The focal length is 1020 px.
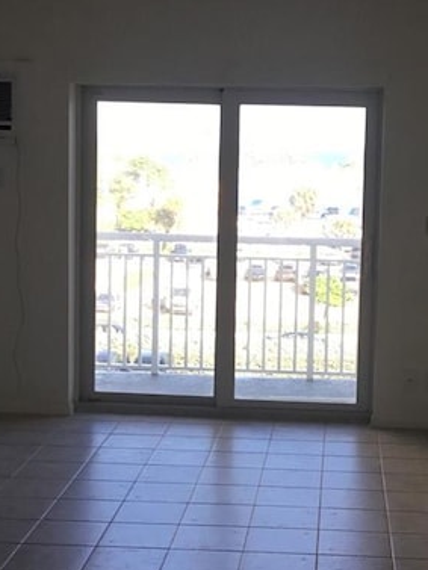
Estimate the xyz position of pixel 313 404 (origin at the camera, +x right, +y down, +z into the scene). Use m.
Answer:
(0.60, 0.72, 6.15)

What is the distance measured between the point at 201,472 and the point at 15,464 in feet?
3.06

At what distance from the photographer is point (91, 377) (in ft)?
20.7

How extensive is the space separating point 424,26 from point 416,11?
0.09 m

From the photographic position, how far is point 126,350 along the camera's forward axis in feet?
21.2

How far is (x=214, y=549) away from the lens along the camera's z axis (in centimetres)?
408

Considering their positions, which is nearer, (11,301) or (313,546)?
(313,546)

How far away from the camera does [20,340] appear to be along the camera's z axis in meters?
6.18

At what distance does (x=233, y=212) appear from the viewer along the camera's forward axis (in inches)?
239

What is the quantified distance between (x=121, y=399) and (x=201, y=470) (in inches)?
51.1

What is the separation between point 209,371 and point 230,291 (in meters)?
0.56

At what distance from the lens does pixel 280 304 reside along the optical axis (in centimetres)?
625

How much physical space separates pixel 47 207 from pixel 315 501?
8.05ft

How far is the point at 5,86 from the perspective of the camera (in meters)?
5.97

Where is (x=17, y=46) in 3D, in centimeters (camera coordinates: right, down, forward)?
(-113, -138, 596)

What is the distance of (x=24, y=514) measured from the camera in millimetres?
4484

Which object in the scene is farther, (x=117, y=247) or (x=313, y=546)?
(x=117, y=247)

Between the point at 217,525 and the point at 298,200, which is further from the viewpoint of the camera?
the point at 298,200

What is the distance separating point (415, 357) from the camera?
590 centimetres

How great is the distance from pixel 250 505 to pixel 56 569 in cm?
103

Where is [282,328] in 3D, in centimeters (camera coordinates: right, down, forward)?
(42, 27, 629)
